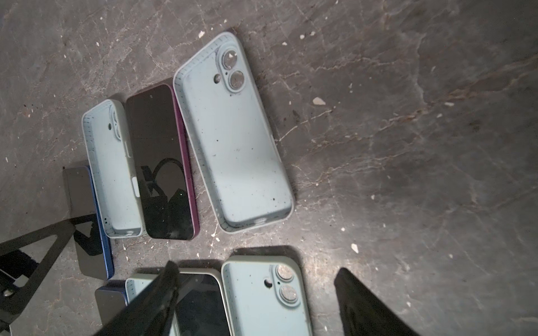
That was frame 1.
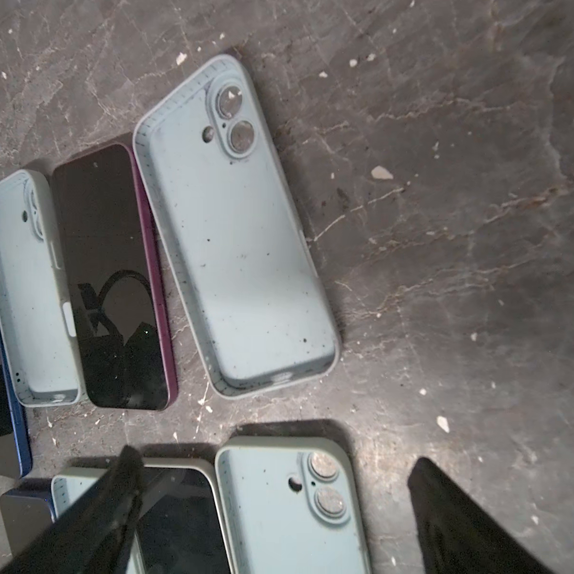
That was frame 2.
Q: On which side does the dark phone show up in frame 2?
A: left
